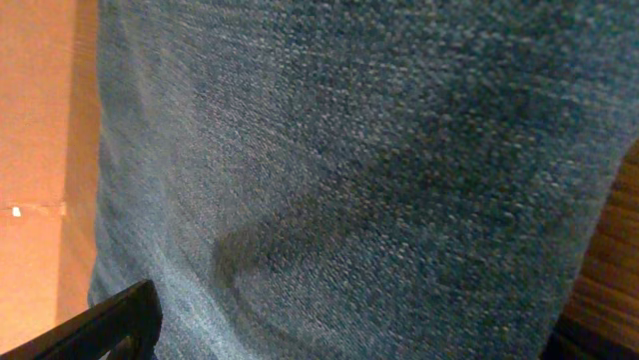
Q: closer one? the spot at column 80, row 238 / the spot at column 605, row 253
A: The spot at column 605, row 253
Q: Judging from the image, how far is the spot at column 605, row 253 from the spot at column 63, row 239?
A: Around 53.2 centimeters
Q: What distance separates the spot at column 50, row 67 from the camera?
A: Around 36.5 centimeters
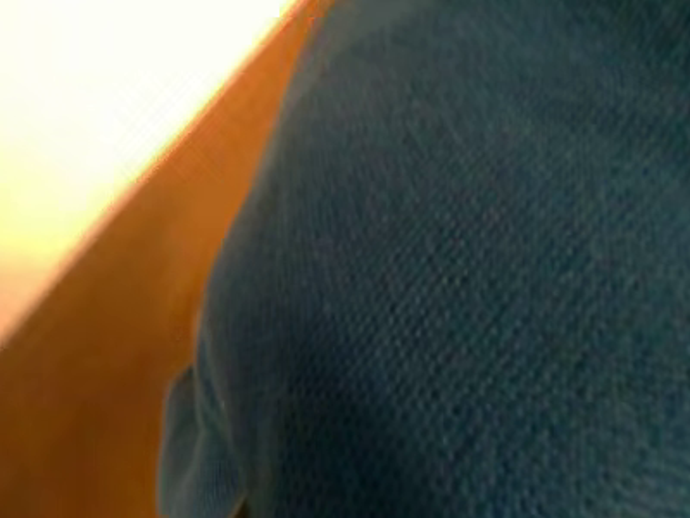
Q: closer one? the spot at column 97, row 382 / the spot at column 12, row 37
A: The spot at column 12, row 37
Q: Judging from the image, how far is the spot at column 47, row 287 from the spot at column 183, row 170?
A: Around 22.2 centimeters
Q: What distance separates the spot at column 183, row 170 from the camera?
A: Around 60.4 centimeters
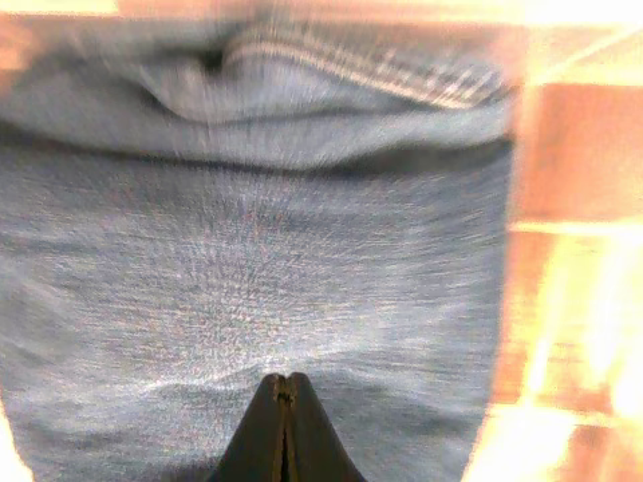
Q: Judging from the image, how far is the spot at column 369, row 119 from the spot at column 176, row 234?
A: Around 7.4 centimeters
Q: What distance separates the spot at column 249, row 354 from the camera?
A: Around 16.2 centimeters
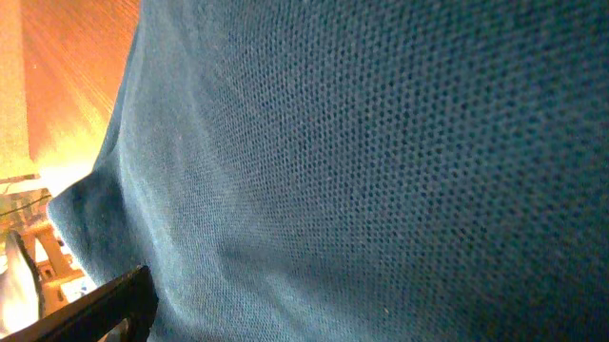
Q: Judging from the image, how far is the spot at column 437, row 313 from the spot at column 285, row 114?
A: Around 5.3 centimeters
Q: What distance separates the spot at column 437, row 313 from the camera?
A: Around 6.2 centimeters
